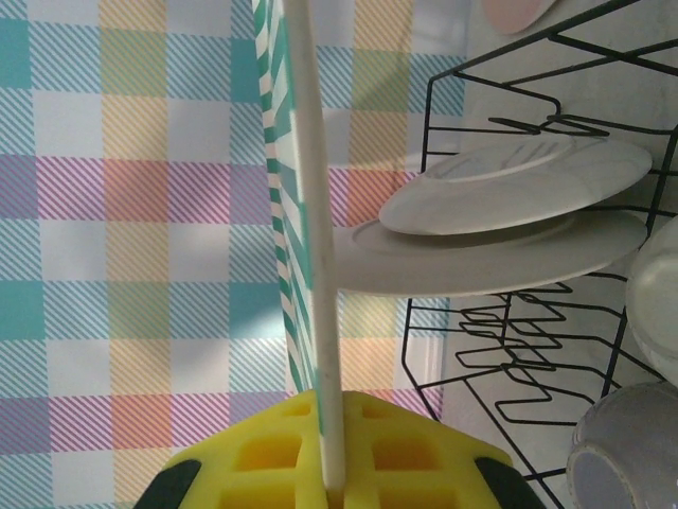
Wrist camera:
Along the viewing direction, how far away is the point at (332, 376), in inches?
2.4 inches
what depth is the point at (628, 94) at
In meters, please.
0.321 meters
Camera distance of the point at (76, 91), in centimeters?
56.7 centimeters
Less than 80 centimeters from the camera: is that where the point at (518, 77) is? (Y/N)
Y
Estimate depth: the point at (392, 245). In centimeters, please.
29.8 centimeters
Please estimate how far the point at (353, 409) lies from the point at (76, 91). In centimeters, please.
65.6 centimeters
